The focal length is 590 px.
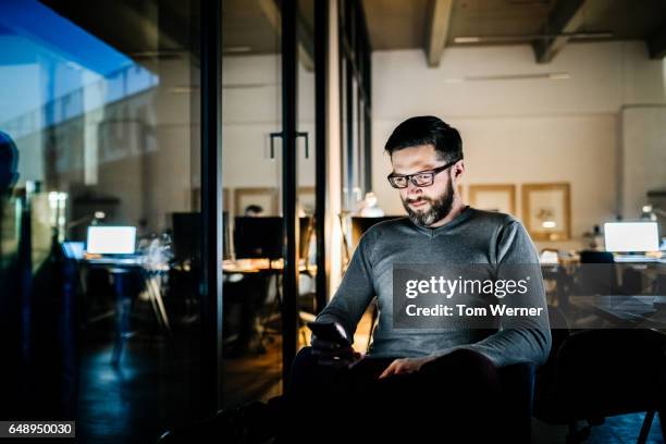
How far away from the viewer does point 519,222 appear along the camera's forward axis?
2.04 metres

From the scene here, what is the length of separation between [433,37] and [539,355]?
28.6 ft

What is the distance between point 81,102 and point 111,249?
18.3 feet

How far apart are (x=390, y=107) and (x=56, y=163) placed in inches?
264

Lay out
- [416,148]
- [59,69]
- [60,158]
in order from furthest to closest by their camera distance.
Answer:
[60,158]
[59,69]
[416,148]

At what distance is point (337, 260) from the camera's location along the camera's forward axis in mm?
6023

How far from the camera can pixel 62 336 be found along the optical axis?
2727mm

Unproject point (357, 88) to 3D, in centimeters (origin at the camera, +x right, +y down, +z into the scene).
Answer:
(37, -200, 891)

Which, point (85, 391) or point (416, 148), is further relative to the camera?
point (85, 391)

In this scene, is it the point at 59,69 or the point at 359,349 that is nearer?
the point at 359,349

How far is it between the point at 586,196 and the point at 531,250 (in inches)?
394

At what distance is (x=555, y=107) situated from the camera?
11062 mm

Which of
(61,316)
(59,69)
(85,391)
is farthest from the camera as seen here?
(59,69)

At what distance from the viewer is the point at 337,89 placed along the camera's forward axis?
601cm

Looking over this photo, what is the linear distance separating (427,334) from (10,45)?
11.6 ft

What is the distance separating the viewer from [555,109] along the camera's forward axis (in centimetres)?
1106

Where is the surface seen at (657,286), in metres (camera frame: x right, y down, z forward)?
(1.82, 0.36, 3.34)

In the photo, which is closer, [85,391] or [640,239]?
[85,391]

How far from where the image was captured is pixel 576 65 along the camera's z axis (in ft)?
35.9

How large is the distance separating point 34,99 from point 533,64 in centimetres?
854

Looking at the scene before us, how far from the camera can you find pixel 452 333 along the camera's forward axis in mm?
1949

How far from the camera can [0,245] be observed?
7.39ft

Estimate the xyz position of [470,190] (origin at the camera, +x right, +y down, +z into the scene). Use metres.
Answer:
(2.61, -0.59, 11.26)
